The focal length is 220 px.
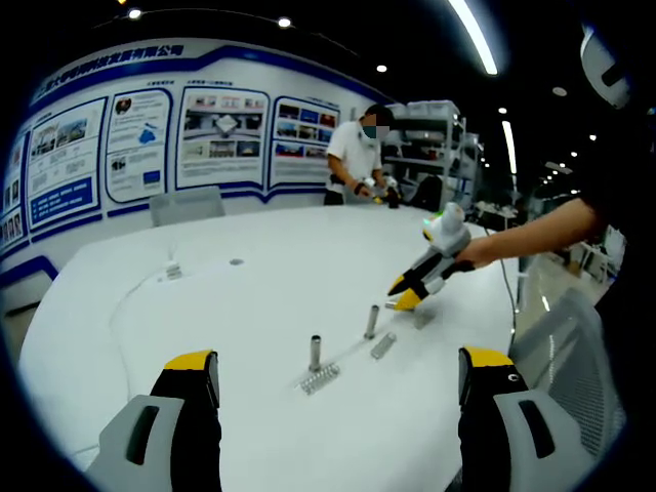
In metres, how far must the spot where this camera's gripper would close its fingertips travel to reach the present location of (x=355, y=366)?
0.175

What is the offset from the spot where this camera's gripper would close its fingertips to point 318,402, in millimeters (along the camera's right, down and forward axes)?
(-22, 113, 88)

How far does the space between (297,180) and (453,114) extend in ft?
6.637

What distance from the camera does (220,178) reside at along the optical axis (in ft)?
6.100

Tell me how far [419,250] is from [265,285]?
536 millimetres

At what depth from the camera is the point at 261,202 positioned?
2259 millimetres

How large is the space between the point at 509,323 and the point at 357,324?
13.45 inches

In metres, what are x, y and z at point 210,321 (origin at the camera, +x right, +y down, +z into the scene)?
(-0.206, 0.116, 0.304)

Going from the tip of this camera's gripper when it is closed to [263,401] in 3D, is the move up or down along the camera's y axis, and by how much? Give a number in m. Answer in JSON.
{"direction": "down", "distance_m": 0.111}

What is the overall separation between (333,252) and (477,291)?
1.381ft

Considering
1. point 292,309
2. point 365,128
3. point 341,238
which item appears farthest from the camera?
point 365,128

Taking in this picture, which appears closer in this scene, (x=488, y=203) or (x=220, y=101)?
(x=220, y=101)

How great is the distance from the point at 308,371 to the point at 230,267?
35.2cm

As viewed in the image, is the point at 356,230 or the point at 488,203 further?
the point at 488,203

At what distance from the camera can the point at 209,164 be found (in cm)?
172.2

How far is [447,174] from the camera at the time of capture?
1859mm

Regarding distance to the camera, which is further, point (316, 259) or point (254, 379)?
point (316, 259)

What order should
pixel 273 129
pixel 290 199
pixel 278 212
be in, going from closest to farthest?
pixel 278 212 → pixel 273 129 → pixel 290 199

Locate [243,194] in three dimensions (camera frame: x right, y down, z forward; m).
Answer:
(-0.958, -0.599, 2.080)

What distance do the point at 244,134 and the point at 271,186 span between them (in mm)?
659

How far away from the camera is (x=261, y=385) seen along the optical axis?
8.42 inches

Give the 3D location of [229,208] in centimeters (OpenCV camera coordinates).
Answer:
(-109.3, -44.2, 202.8)

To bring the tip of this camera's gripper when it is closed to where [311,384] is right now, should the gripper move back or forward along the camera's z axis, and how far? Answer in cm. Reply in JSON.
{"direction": "forward", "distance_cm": 10.6}

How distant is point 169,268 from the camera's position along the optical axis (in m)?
0.378

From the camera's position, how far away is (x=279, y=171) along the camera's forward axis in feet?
7.435

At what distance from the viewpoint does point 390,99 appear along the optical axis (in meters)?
2.987

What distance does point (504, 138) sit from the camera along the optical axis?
3.164 metres
